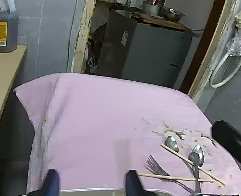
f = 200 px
How far is point <36, 117> from where the picture was taken in cm?
47.4 cm

Guess how far the pink-covered table at pixel <102, 133> is from the lens. I need it in cm.
41.8 cm

Distance of the fork at pixel <155, 167> from the lens in cm?
38.4 cm

Which is the more faraway one, point <179, 142> or point <79, 36>?
point <79, 36>

